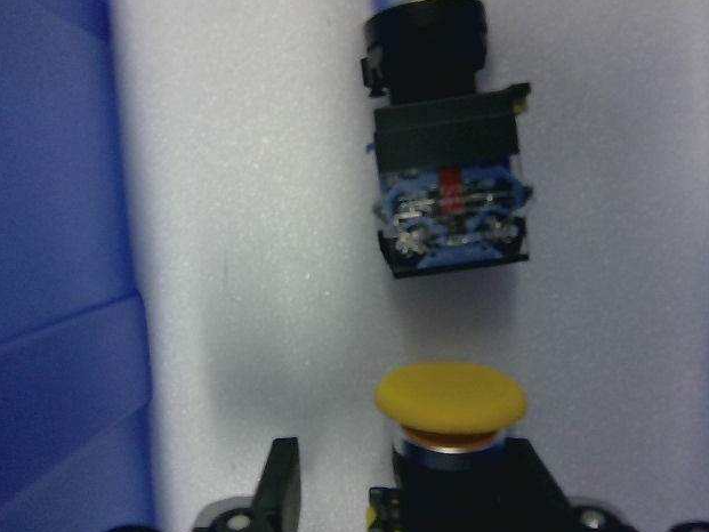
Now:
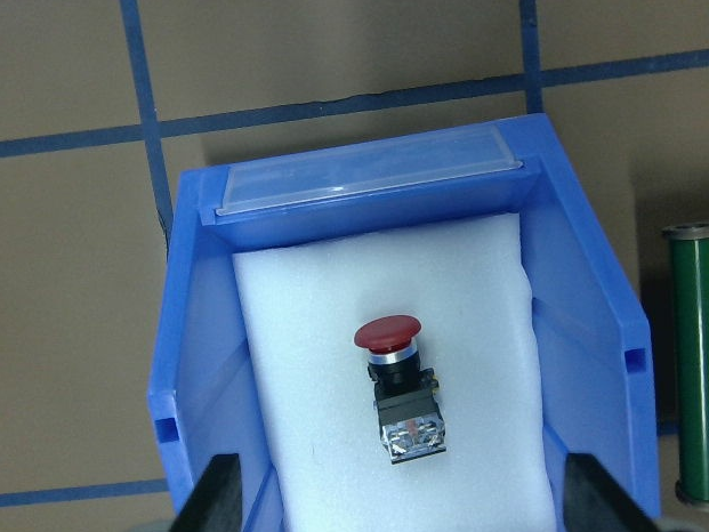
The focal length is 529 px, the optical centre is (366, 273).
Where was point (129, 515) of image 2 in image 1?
out of view
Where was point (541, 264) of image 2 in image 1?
out of view
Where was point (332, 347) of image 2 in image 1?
[292, 37]
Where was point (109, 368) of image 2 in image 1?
out of view
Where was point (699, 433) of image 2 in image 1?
out of view
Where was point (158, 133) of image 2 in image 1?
out of view
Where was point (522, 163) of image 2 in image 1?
out of view
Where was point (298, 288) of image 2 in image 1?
out of view
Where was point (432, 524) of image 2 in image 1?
hidden
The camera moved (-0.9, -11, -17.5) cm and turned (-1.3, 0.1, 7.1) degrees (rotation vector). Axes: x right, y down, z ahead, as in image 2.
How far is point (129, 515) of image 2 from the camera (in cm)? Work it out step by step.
Match in image 1: out of view, so can't triangulate
Depth by eye ≈ 36.9 cm
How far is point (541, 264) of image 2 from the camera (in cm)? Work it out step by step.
Match in image 1: out of view, so can't triangulate
Depth by eye ≈ 28.3 cm
